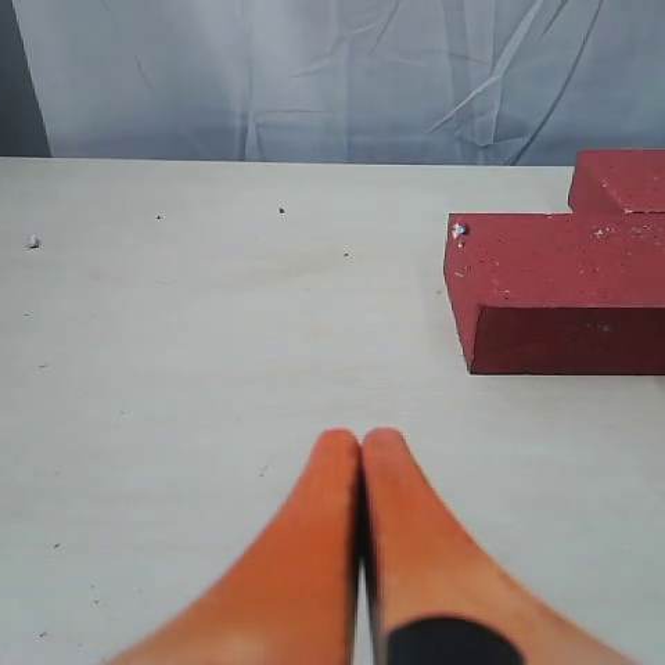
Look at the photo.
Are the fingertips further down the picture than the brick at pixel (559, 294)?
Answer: yes
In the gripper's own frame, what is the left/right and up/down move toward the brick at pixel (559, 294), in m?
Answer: right 0.117 m, then down 0.062 m
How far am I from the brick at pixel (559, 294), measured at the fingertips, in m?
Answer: 0.300 m
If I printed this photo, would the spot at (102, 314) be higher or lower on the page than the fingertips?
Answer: higher
